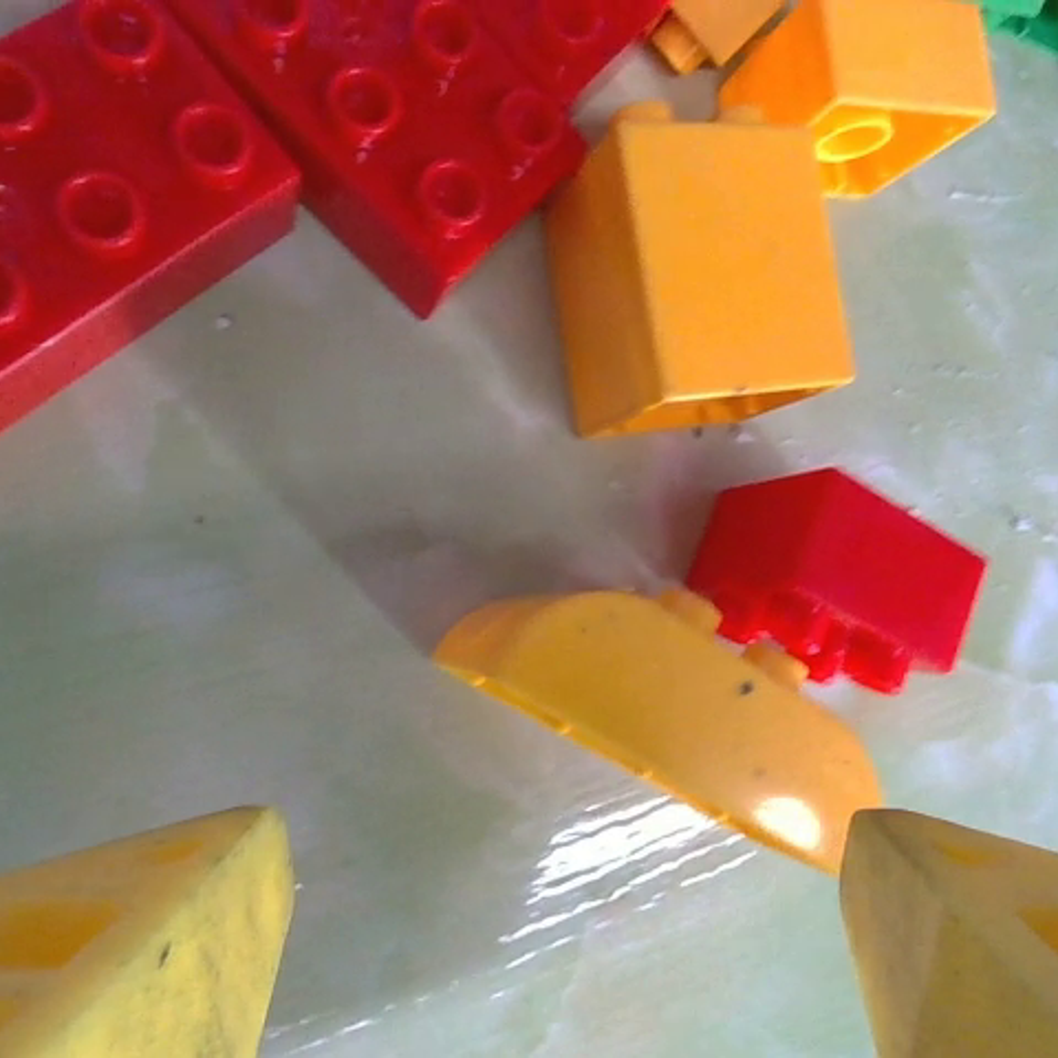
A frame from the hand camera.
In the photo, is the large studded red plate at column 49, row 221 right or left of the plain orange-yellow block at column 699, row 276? left
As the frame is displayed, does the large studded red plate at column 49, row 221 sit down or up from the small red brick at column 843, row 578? up
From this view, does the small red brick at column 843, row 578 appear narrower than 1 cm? no
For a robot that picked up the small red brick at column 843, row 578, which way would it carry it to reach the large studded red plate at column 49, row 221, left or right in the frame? left
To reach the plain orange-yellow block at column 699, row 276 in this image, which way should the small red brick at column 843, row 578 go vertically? up
